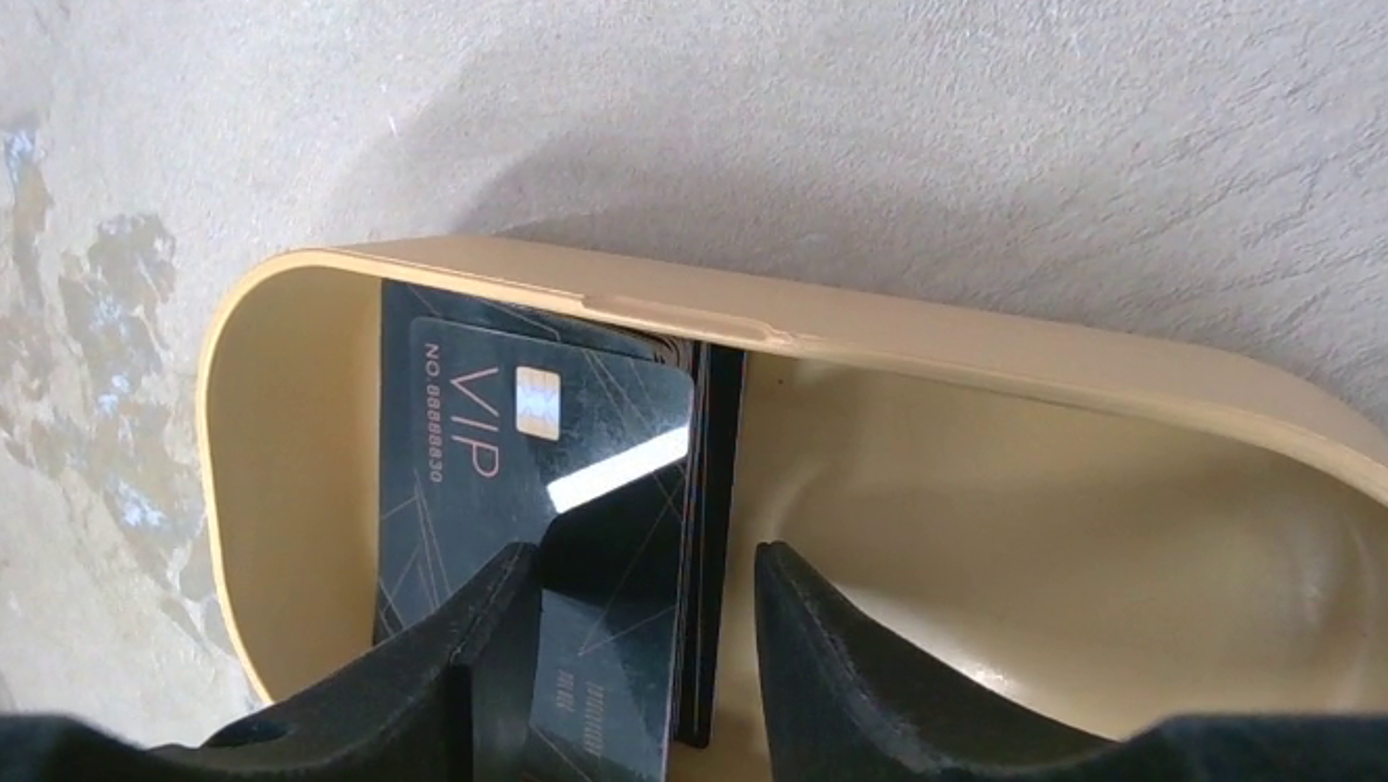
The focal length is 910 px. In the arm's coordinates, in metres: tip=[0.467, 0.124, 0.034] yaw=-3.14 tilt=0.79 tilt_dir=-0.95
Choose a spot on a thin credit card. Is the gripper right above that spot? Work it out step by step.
Thin credit card: at (551, 422)
Where the gripper would land: (647, 560)
Offset right in the image ≈ -0.012 m
Offset up in the image ≈ 0.024 m
Image right, in the arm's axes = (cos(yaw), sin(yaw)) = (cos(-3.14), sin(-3.14)) = (-1.000, -0.002)
Image up, in the arm's axes = (-sin(yaw), cos(yaw)) = (0.002, -1.000)
Move = offset right × image right + offset up × image up = -0.012 × (-1.000, -0.002) + 0.024 × (0.002, -1.000) = (0.012, -0.024) m
Target = tip + move = (0.467, 0.124) + (0.012, -0.024) = (0.479, 0.100) m
Length of the move = √(0.012² + (-0.024)²) = 0.027 m
Lined up (within 0.02 m)? 0.027 ≥ 0.02, so no
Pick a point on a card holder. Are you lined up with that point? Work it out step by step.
Card holder: at (1134, 526)
Where the gripper would land: (647, 560)
Offset right in the image ≈ 0.070 m
Offset up in the image ≈ 0.013 m
Image right, in the arm's axes = (cos(yaw), sin(yaw)) = (cos(-3.14), sin(-3.14)) = (-1.000, -0.002)
Image up, in the arm's axes = (-sin(yaw), cos(yaw)) = (0.002, -1.000)
Move = offset right × image right + offset up × image up = 0.070 × (-1.000, -0.002) + 0.013 × (0.002, -1.000) = (-0.070, -0.013) m
Target = tip + move = (0.467, 0.124) + (-0.070, -0.013) = (0.397, 0.111) m
Length of the move = √((-0.070)² + (-0.013)²) = 0.071 m
Lined up (within 0.02 m)? 0.071 ≥ 0.02, so no
